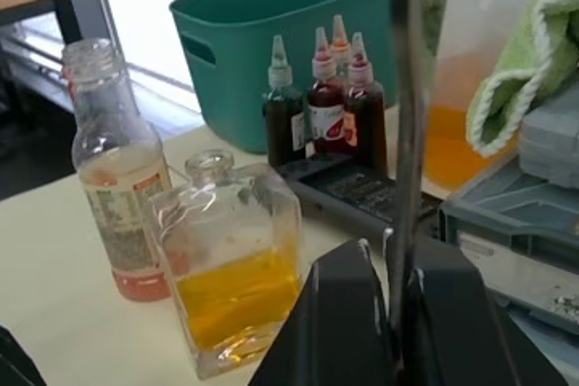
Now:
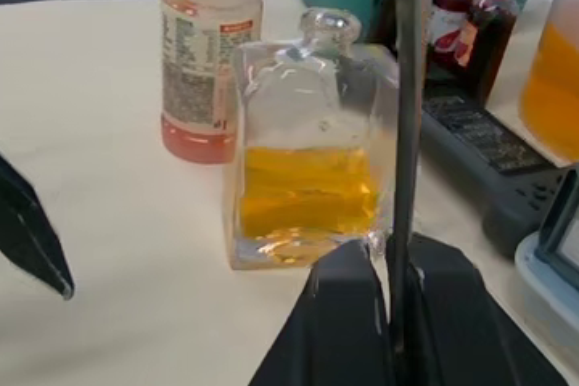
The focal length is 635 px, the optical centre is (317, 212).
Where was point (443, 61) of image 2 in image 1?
[338, 147]
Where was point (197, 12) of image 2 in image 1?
[113, 180]
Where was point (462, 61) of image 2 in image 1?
[353, 143]
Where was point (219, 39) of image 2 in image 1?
[135, 196]
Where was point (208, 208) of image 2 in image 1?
[169, 336]
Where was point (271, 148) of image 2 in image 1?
[197, 273]
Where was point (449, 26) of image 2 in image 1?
[332, 118]
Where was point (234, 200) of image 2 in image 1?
[181, 323]
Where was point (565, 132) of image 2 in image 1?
[456, 173]
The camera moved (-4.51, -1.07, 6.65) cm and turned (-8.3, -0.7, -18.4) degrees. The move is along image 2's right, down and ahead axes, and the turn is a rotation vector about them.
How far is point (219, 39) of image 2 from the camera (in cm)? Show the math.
In image 1: (135, 196)
Lens distortion: small
Without the rotation = (135, 196) rotated by (8.3, 0.7, 18.4) degrees = (169, 48)
Parallax in x = 169 - 219 = -50 px
Pixels from centre = 169 - 317 = -148 px
Depth = (focal length * move right - pixels from centre * move ahead) / parallax = (635 * (-4.51) - (-148) * 6.65) / (-50) = (-2863.85 - (-984.2)) / (-50) = -1879.65 / (-50) = 37.6 cm
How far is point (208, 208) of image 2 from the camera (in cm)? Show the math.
In image 1: (169, 336)
Lens distortion: small
Without the rotation = (169, 336) rotated by (8.3, 0.7, 18.4) degrees = (162, 193)
Parallax in x = 162 - 208 = -46 px
Pixels from centre = 162 - 317 = -155 px
Depth = (focal length * move right - pixels from centre * move ahead) / parallax = (635 * (-4.51) - (-155) * 6.65) / (-46) = (-2863.85 - (-1030.75)) / (-46) = -1833.1 / (-46) = 39.9 cm
